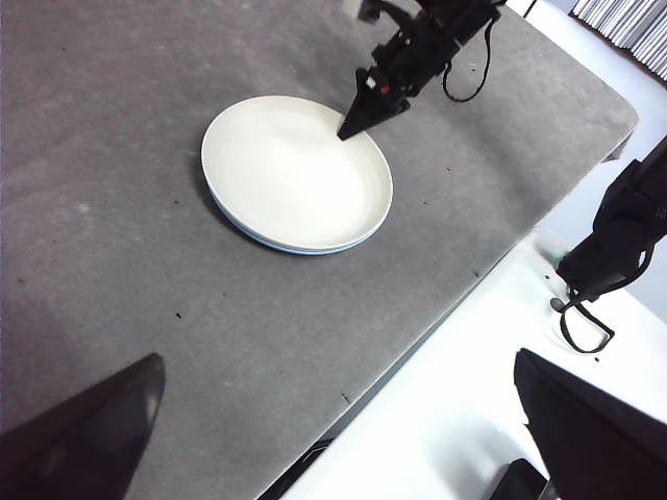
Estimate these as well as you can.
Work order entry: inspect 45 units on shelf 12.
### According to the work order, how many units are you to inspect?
45 units

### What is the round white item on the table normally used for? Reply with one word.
Eating

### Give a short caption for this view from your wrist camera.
Round dish on a grey table

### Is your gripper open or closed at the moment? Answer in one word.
Open

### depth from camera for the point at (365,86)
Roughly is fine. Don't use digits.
Twenty-one inches.

